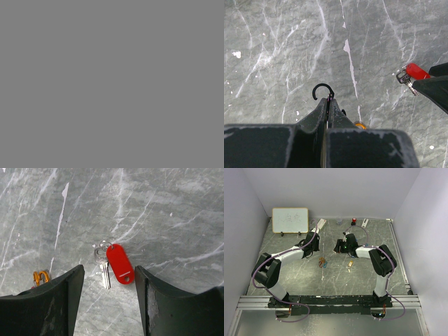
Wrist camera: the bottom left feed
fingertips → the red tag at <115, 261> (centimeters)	0.8
